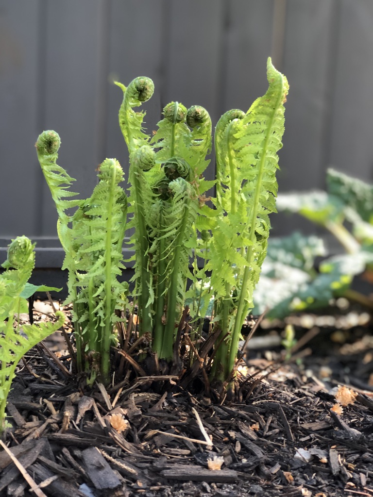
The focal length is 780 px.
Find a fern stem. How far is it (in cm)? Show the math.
Position in the image: (108, 288)
Endpoints: (105, 383), (112, 167)
Size in pixels = √((112 − 105)² + (383 − 167)²) = 216 px
True size ≈ 21.4 cm
Distance from the camera = focal length × true size ÷ size in pixels = 780 × 21.4 ÷ 216 = 77.3 cm
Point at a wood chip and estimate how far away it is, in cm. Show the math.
Position in the image: (99, 470)
Endpoints: (85, 449), (111, 488)
Size in pixels = √((111 − 85)² + (488 − 449)²) = 47 px
True size ≈ 4.2 cm
Distance from the camera = focal length × true size ÷ size in pixels = 780 × 4.2 ÷ 47 = 69.7 cm
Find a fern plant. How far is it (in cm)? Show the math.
Position in the image: (173, 223)
Endpoints: (93, 376), (270, 61)
Size in pixels = √((270 − 93)² + (376 − 61)²) = 361 px
True size ≈ 36.2 cm
Distance from the camera = focal length × true size ÷ size in pixels = 780 × 36.2 ÷ 361 = 78.2 cm
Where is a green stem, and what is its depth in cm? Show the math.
Position in the image: (250, 248)
Endpoints: (230, 370), (278, 93)
Size in pixels = √((278 − 230)² + (370 − 93)²) = 281 px
True size ≈ 28.4 cm
Distance from the camera = focal length × true size ÷ size in pixels = 780 × 28.4 ÷ 281 = 78.8 cm
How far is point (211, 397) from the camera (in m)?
0.810
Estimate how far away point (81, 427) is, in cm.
73.5
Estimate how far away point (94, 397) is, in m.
0.770
